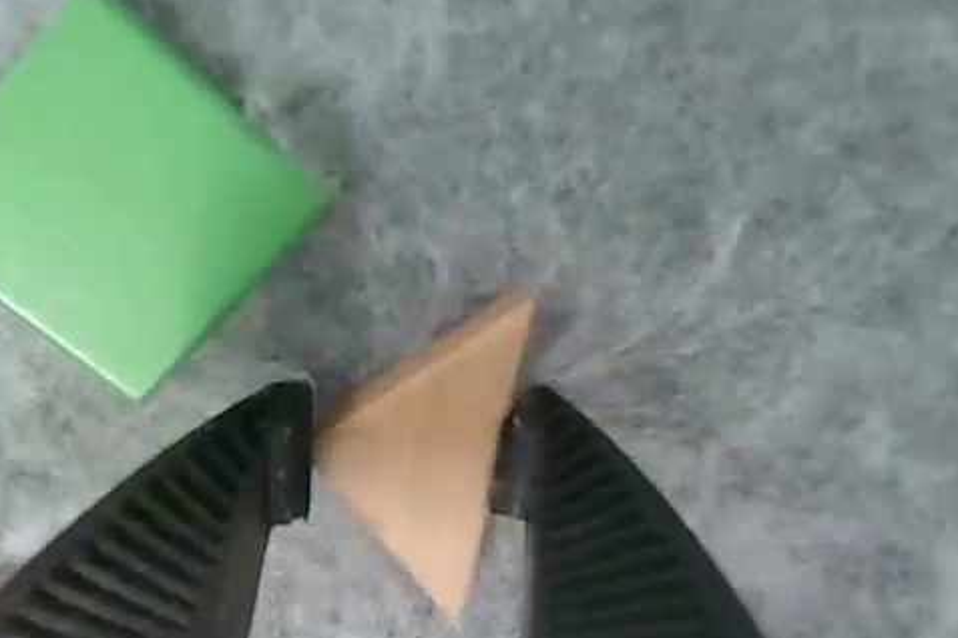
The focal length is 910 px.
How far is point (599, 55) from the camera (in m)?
0.119
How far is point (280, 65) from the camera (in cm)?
12.1
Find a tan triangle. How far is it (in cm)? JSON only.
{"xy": [410, 442], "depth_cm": 12.9}
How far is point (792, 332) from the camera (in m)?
0.129
